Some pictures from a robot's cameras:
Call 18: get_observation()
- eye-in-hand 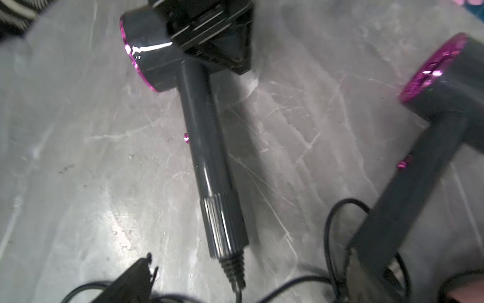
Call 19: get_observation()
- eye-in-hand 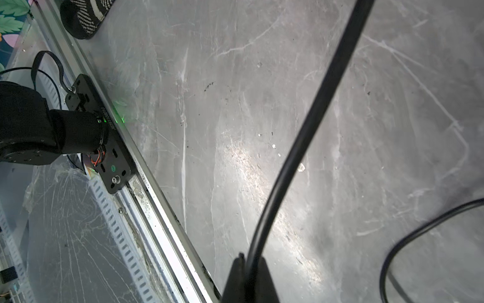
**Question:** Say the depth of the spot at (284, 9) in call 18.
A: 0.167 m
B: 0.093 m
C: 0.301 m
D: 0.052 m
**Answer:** C

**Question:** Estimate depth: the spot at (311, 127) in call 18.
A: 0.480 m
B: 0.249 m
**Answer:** B

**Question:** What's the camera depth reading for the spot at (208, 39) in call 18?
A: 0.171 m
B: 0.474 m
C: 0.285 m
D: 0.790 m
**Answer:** A

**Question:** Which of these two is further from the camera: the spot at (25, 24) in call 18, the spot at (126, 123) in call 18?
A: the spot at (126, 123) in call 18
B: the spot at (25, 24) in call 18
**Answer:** B

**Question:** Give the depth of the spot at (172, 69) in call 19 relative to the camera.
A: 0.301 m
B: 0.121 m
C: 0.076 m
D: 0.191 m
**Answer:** A

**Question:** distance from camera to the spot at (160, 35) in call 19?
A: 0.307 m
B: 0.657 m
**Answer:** A

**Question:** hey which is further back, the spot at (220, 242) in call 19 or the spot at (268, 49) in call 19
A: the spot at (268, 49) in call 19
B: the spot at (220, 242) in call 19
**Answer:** B

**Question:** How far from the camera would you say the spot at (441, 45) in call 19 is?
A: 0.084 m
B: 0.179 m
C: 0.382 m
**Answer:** B

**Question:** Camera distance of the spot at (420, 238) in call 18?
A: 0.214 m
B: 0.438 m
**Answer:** A

